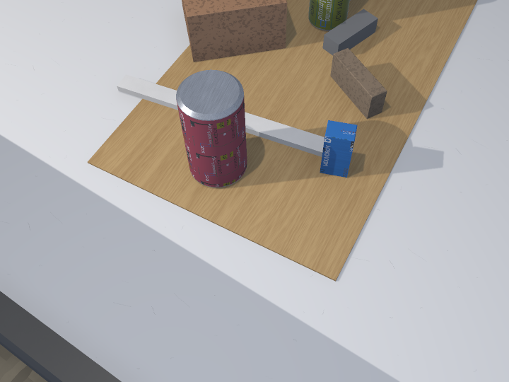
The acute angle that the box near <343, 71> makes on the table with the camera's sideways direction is 62°.
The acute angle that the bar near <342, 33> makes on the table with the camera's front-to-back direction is 50°.
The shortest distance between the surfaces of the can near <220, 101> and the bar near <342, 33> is 19 centimetres.
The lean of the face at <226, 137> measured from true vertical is 0°.
